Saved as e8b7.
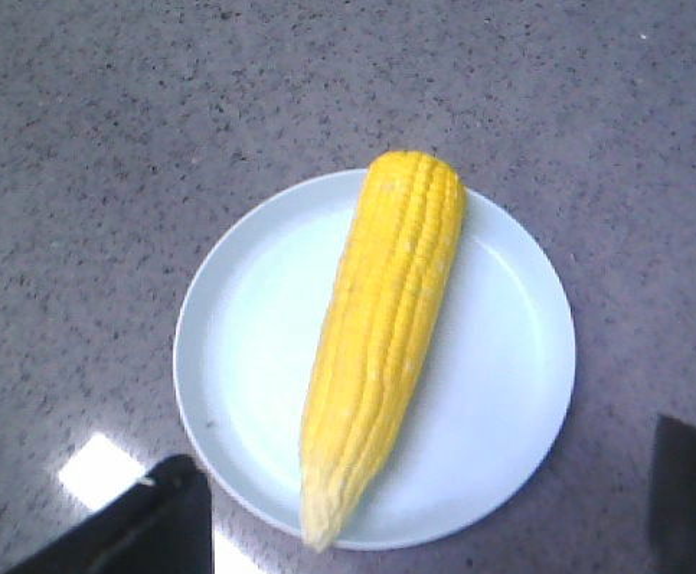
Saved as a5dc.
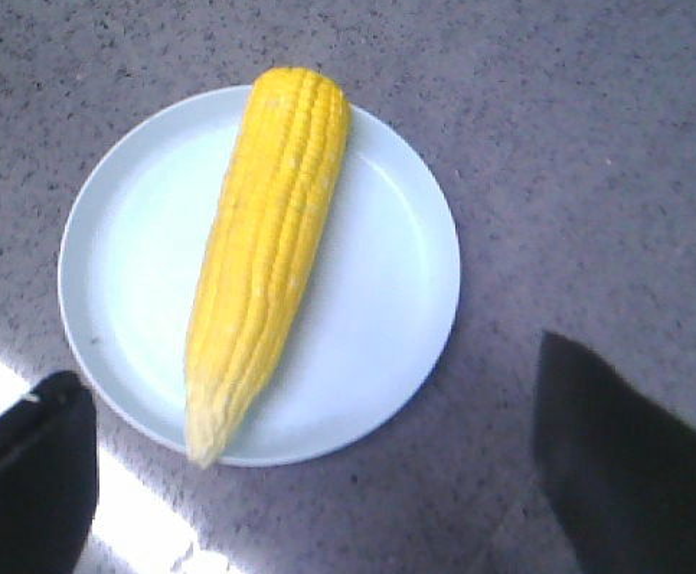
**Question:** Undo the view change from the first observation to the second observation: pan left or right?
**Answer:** left

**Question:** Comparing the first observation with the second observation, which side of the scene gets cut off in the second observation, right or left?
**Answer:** left

